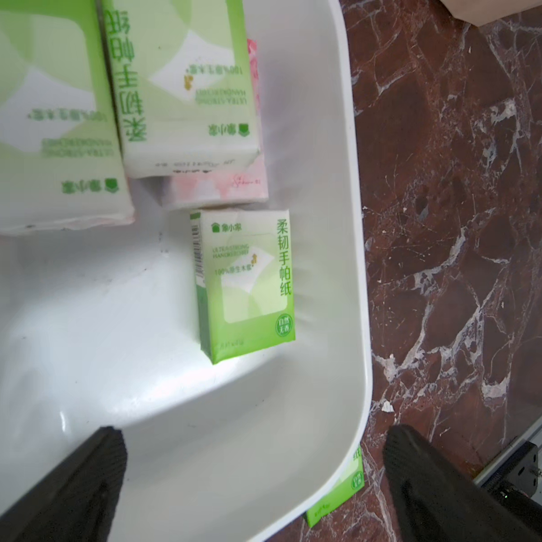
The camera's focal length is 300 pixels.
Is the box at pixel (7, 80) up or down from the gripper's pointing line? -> up
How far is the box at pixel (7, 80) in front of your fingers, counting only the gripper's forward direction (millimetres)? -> 37 millimetres
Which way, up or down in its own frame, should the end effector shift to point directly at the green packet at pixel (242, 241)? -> up
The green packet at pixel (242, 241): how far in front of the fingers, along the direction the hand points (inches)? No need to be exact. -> 3 inches
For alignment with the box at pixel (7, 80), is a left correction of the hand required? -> yep
